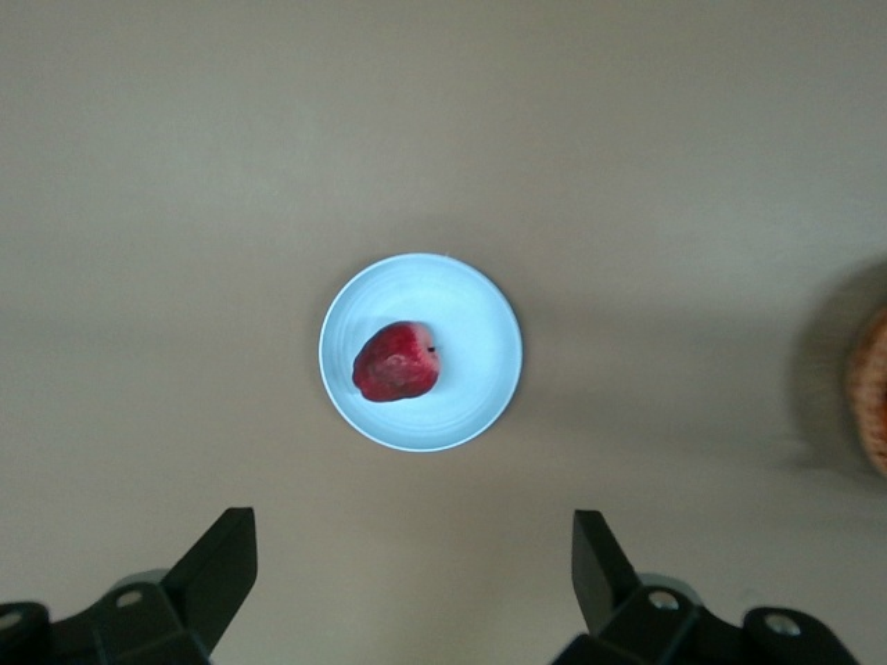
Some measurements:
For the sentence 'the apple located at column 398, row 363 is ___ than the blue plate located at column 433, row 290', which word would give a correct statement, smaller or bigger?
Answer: smaller
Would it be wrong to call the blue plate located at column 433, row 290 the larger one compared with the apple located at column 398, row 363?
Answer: no
